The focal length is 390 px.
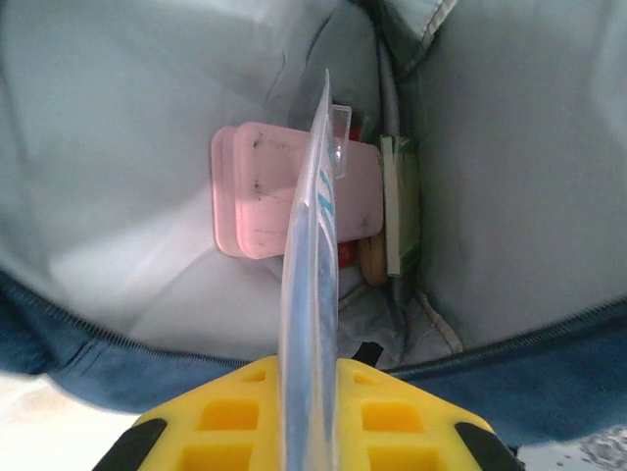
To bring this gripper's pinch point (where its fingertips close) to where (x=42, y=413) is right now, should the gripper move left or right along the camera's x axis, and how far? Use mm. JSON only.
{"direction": "left", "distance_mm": 149}

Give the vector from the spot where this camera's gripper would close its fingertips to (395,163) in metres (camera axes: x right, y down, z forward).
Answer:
(0.084, -0.106, 0.276)

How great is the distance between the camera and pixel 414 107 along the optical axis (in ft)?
1.291

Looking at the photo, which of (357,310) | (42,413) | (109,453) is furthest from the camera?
(357,310)

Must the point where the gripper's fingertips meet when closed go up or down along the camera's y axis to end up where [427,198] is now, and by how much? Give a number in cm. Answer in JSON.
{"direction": "up", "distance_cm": 7.4}

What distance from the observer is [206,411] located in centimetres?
7.1

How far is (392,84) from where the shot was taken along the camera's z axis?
0.403 meters

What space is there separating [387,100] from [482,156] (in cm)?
14.2

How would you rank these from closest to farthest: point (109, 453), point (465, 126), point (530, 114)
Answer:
point (109, 453), point (530, 114), point (465, 126)

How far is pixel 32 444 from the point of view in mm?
209

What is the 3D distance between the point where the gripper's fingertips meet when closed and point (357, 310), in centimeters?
27.5

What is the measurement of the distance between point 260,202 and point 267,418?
178 millimetres

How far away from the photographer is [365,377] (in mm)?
81

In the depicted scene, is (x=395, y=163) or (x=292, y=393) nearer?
(x=292, y=393)

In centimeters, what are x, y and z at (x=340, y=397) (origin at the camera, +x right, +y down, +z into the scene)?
(0.6, 2.9, 7.1)

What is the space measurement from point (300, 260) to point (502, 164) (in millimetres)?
251

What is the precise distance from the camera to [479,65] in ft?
0.958

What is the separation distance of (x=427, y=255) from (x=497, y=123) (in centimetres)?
15.5

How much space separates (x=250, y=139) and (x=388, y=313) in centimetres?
23.5

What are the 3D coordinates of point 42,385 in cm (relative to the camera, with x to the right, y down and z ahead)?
(-14.9, 8.2, 21.4)

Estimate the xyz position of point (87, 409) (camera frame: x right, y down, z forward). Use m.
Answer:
(-0.133, 0.103, 0.231)

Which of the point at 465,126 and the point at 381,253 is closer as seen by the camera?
the point at 465,126

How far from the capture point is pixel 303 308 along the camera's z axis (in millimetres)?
73

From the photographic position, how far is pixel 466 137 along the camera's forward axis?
310 millimetres

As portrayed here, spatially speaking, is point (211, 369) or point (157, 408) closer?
point (157, 408)

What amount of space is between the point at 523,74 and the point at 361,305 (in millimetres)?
229

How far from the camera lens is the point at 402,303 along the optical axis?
400 mm
